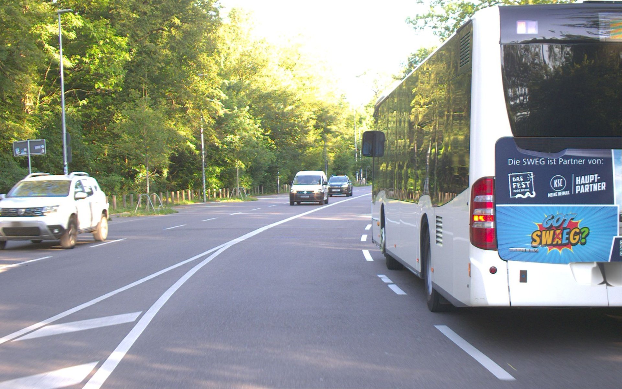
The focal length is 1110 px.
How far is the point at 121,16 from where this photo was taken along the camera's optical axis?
63.1 meters

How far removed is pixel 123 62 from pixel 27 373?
51888 millimetres

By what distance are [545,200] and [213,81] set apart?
6044 centimetres

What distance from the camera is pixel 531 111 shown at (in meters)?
8.20

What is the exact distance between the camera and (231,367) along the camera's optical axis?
29.5ft

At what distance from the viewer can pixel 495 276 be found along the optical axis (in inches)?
328

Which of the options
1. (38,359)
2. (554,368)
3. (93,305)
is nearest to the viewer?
(554,368)

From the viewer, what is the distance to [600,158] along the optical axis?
818 centimetres

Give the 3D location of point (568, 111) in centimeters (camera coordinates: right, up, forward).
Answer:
(191, 58, 819)

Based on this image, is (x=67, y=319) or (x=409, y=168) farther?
(x=409, y=168)

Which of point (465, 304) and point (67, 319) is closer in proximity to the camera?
point (465, 304)

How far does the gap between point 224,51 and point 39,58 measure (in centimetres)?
1576

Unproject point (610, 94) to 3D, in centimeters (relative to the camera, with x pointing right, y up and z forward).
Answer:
(223, 70, 820)

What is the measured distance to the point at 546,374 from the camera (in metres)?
8.61

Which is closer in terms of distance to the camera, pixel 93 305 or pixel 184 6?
pixel 93 305

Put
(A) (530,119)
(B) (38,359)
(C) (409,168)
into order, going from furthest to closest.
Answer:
1. (C) (409,168)
2. (B) (38,359)
3. (A) (530,119)

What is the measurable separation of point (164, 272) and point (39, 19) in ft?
112

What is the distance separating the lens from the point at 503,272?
8.29 m

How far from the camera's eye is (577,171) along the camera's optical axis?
8188mm

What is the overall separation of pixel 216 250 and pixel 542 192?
1586cm

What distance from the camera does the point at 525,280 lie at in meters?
8.21

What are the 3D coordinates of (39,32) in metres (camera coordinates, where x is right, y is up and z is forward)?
(-11.73, 6.80, 48.24)

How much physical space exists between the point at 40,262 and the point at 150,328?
9.42 metres
